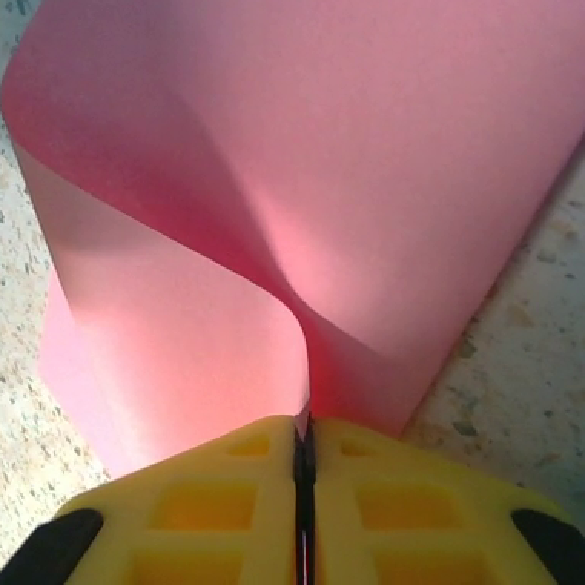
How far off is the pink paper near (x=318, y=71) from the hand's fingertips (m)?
0.06 m
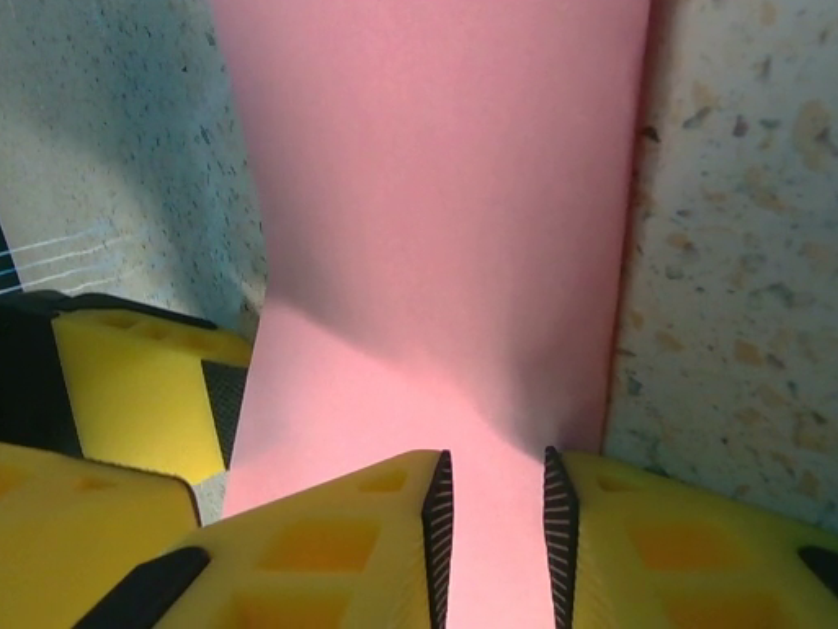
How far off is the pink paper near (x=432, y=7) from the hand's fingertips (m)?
0.07 m
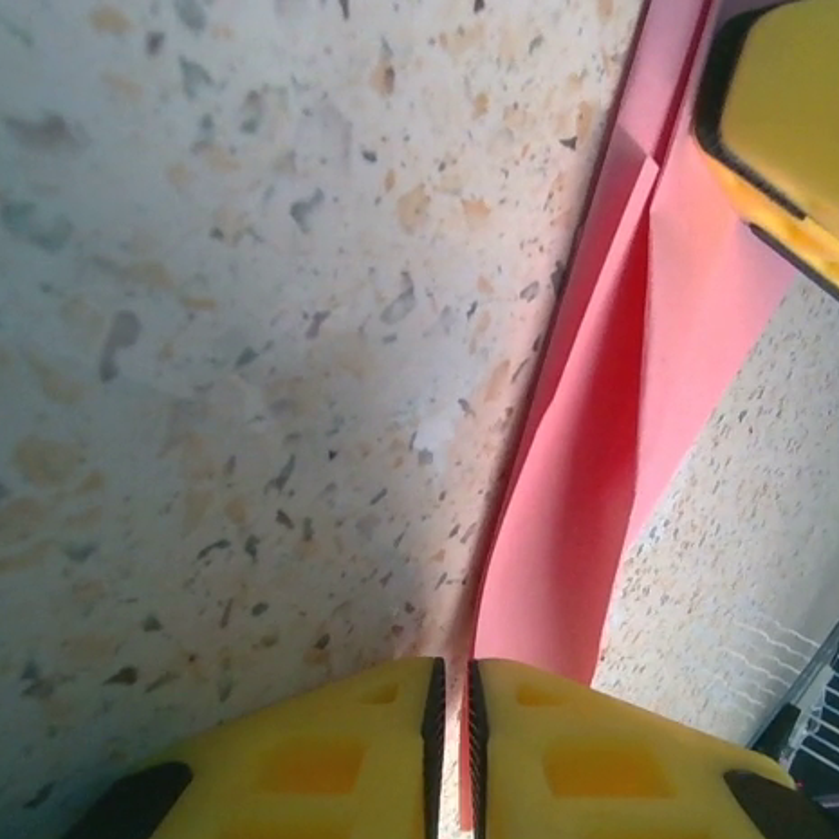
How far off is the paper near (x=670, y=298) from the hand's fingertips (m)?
0.07 m
